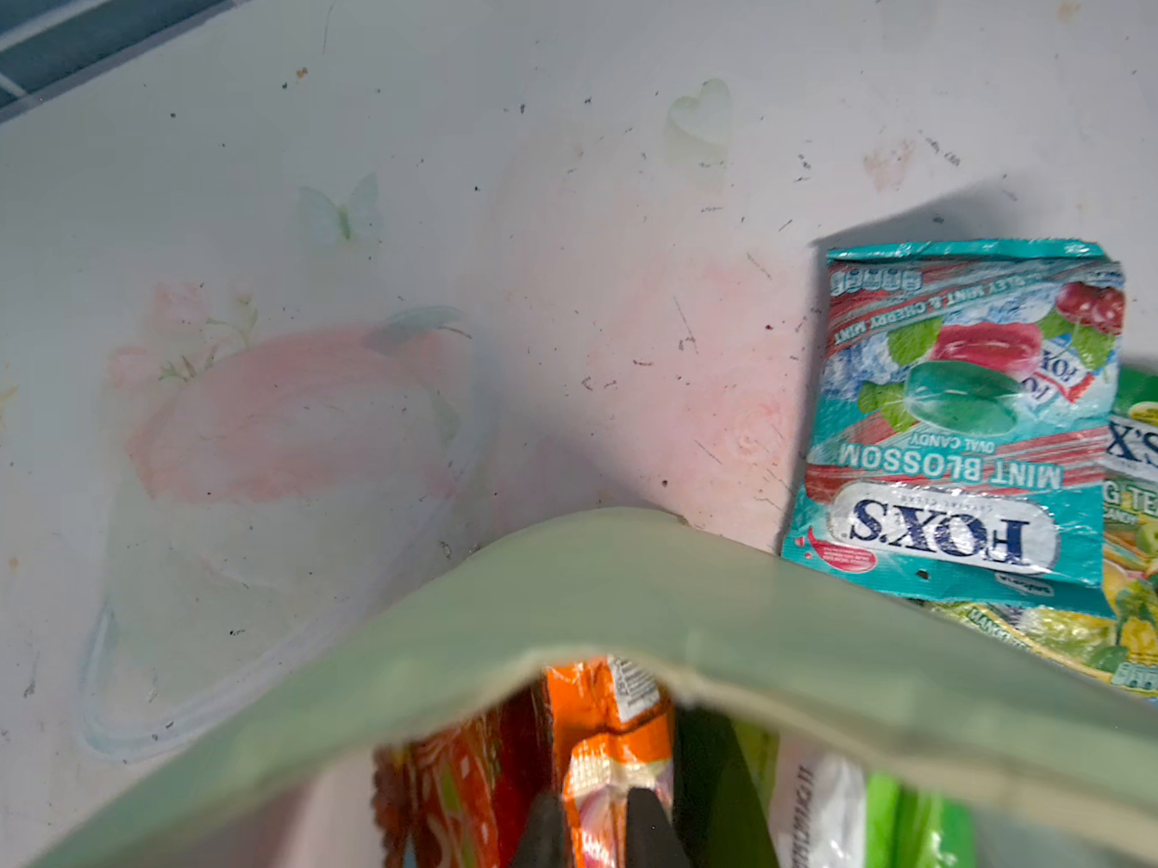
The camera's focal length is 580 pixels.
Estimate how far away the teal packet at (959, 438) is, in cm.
25.2
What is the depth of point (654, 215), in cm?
29.9
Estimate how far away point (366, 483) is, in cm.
29.3
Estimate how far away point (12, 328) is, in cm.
28.9
